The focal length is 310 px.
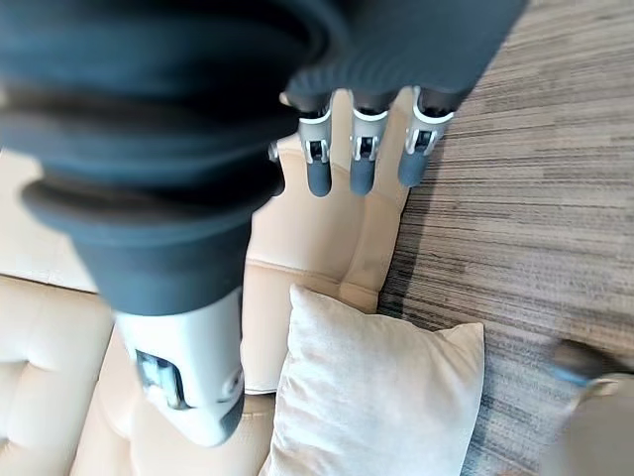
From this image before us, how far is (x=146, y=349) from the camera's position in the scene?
59 millimetres

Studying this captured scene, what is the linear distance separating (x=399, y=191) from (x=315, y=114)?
592 mm

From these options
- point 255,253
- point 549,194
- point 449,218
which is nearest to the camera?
point 255,253

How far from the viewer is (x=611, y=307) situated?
501 millimetres

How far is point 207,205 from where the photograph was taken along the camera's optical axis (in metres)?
0.050

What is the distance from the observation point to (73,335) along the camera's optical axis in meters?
0.800

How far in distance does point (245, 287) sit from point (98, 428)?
1.842ft

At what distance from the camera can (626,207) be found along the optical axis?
517mm

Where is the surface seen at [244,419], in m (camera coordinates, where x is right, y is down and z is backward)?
(-0.088, 0.256, -0.475)

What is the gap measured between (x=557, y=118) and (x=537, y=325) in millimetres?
403

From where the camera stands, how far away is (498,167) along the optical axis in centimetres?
65.8

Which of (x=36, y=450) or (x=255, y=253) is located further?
(x=36, y=450)

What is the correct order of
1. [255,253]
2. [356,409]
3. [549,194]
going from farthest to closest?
[549,194]
[255,253]
[356,409]

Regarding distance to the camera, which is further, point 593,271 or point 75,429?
point 75,429

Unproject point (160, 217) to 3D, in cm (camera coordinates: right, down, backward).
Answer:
(-2.1, -0.5, -4.7)

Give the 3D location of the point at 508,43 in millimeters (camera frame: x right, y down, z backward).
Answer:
(461, -465, -694)

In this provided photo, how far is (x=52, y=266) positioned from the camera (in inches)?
30.71

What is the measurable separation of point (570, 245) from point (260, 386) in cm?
59.0

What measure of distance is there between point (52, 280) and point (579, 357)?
3.654 feet

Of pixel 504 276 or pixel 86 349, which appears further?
pixel 86 349

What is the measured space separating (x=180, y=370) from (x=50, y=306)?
0.949 metres

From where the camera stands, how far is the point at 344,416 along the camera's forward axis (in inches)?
16.96

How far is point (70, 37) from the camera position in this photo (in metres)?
0.036
